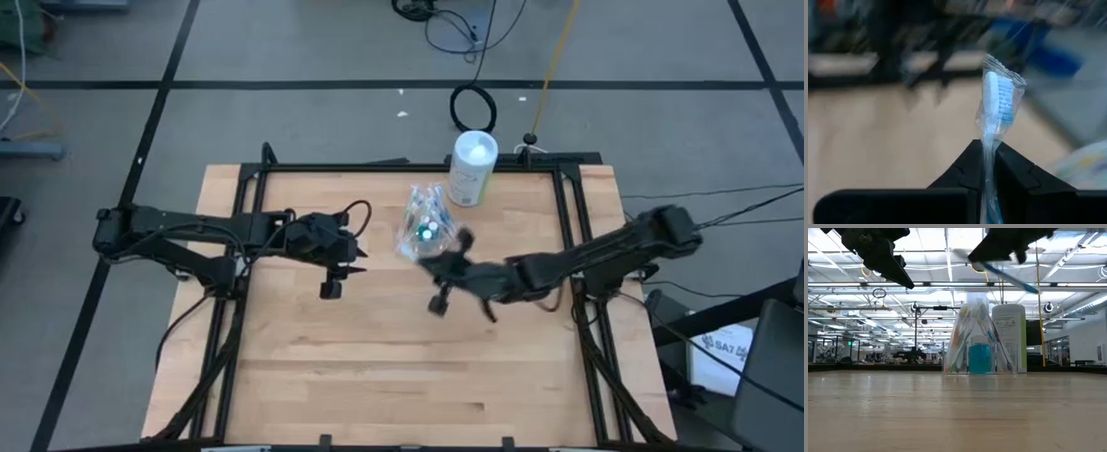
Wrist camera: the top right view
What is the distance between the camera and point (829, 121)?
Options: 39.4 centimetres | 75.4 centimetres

39.4 centimetres

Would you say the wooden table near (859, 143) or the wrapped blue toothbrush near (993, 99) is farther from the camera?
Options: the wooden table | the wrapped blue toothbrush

the wooden table

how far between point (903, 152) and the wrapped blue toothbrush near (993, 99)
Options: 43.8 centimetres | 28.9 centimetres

28.9 centimetres

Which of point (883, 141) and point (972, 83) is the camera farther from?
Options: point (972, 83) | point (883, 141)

point (972, 83)

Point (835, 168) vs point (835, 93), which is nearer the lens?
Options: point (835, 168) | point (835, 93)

point (835, 168)

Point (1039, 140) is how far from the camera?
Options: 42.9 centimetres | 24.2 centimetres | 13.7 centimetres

42.9 centimetres

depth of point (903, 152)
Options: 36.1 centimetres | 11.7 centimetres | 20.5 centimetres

36.1 centimetres

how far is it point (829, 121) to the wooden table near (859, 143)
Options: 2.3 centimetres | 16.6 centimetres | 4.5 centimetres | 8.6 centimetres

8.6 centimetres

